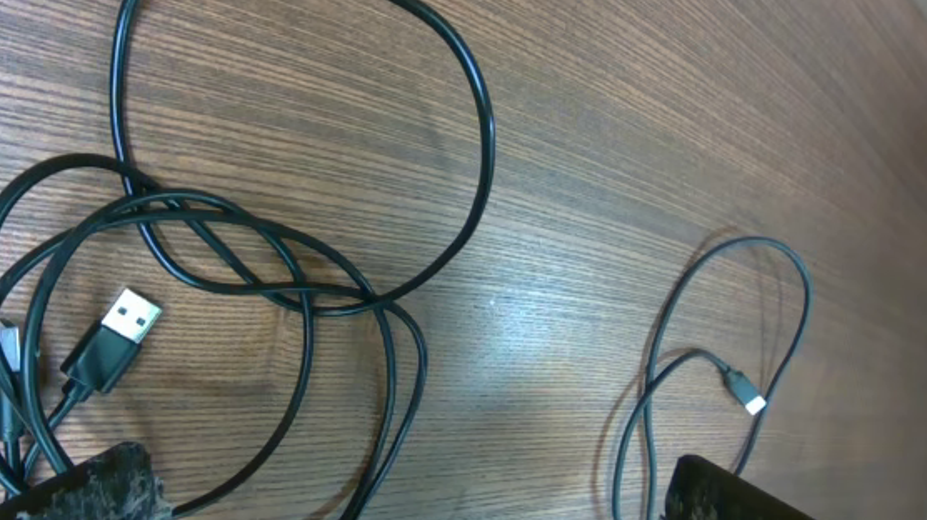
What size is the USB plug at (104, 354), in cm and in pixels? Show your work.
Actual size: about 3.3 cm
Endpoints: (75, 393), (144, 301)
Size in the image = sqrt((144 - 75)^2 + (393 - 301)^2) = 115 px
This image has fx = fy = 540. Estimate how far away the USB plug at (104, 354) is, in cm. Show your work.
Distance = focal length * actual size / size in the image = 540 * 3.3 / 115 = 15.5 cm
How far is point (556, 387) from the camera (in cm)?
27.4
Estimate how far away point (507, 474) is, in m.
0.267
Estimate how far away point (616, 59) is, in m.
0.256
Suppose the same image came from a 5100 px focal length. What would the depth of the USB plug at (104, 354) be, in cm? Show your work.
Distance = focal length * actual size / size in the image = 5100 * 3.3 / 115 = 146.3 cm
